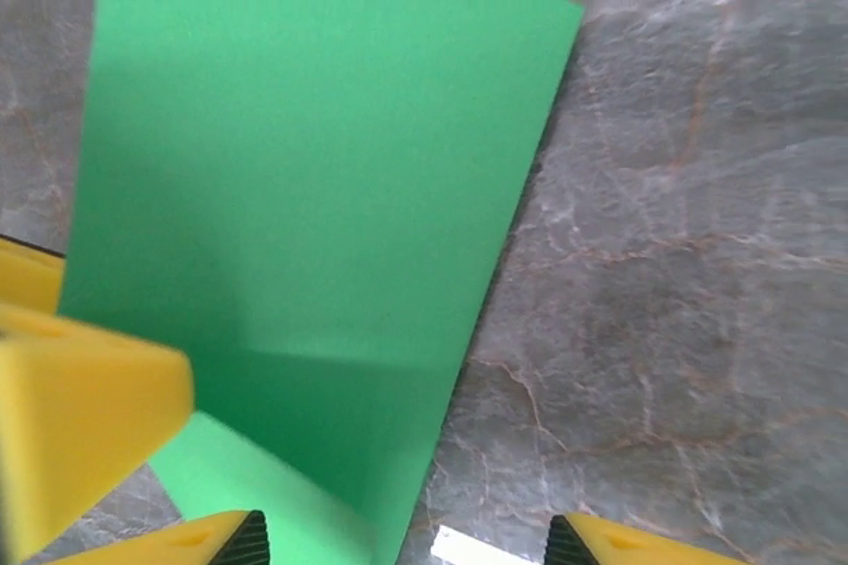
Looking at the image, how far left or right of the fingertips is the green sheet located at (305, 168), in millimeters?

left by 24

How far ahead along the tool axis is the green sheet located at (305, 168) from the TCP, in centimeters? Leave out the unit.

6.4

